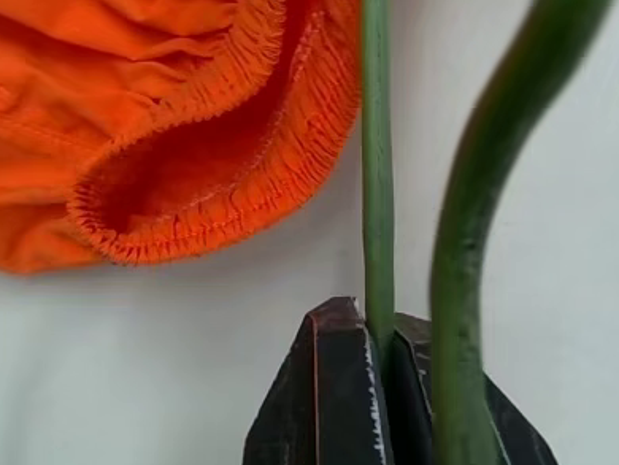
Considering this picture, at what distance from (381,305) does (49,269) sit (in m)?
0.145

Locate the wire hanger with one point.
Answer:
(376, 143)

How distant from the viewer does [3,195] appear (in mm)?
190

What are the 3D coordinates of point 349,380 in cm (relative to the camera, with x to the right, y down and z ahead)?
(0.4, 1.6, 6.8)

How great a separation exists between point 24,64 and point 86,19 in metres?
0.023

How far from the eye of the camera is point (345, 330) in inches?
2.96

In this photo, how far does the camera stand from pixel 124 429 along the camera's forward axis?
0.210 m

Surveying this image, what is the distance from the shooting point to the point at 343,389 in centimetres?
6.6

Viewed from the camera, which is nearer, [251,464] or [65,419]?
[251,464]

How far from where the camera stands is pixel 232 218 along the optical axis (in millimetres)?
145

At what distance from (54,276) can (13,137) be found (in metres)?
0.048

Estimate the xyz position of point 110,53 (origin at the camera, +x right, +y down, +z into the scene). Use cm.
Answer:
(-6.0, -5.4, 19.4)

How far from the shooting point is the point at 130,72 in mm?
193

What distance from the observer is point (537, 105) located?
0.068 m

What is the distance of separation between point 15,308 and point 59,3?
9.9cm

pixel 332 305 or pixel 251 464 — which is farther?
pixel 332 305

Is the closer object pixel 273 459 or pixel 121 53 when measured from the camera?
pixel 273 459

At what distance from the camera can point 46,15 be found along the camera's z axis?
195mm
